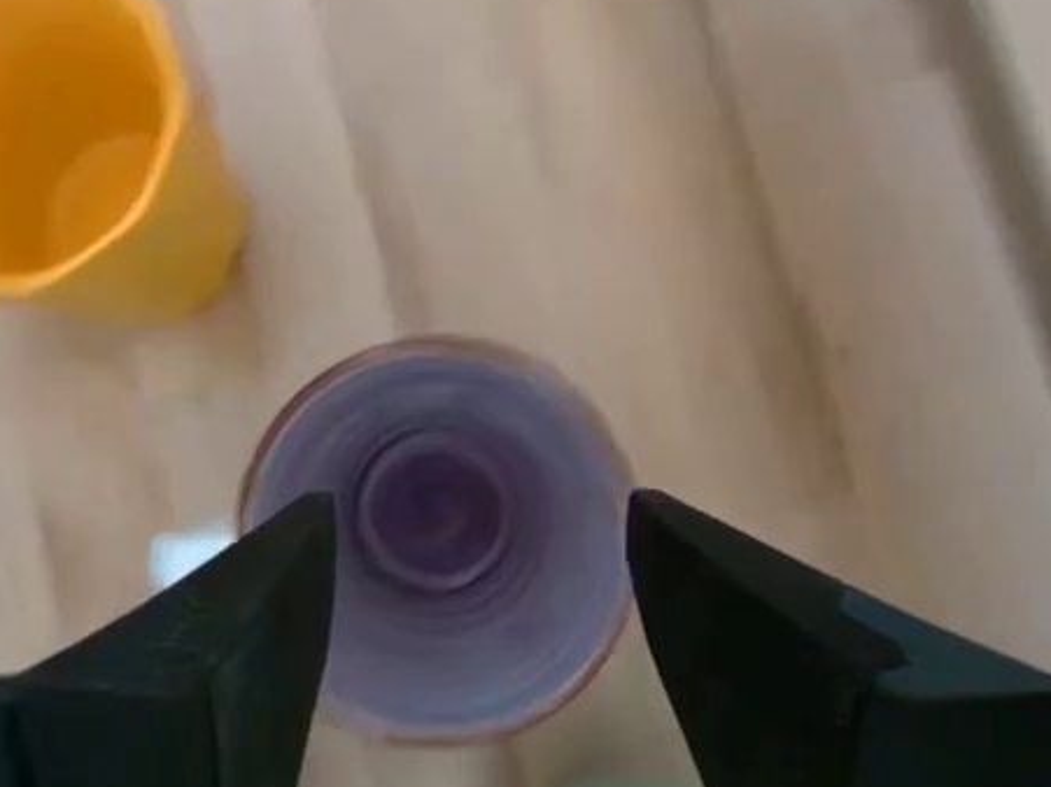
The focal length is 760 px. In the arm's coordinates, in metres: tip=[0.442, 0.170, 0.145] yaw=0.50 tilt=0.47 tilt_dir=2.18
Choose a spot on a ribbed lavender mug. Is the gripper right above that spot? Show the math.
Ribbed lavender mug: at (457, 450)
Spot straight below the gripper: (481, 506)
Error right in the image ≈ -0.005 m
Error up in the image ≈ 0.012 m
Image right, in the arm's axes = (cos(yaw), sin(yaw)) = (cos(0.50), sin(0.50)) = (0.878, 0.479)
Image up, in the arm's axes = (-sin(yaw), cos(yaw)) = (-0.479, 0.878)
Move = error right · image right + error up · image up = -0.005 · (0.878, 0.479) + 0.012 · (-0.479, 0.878) = (-0.010, 0.008) m
Goal = tip + move = (0.442, 0.170) + (-0.010, 0.008) = (0.432, 0.178) m
Distance to move = √((-0.010)² + 0.008²) = 0.013 m
Lined up (within 0.02 m)? 0.013 < 0.02, so yes
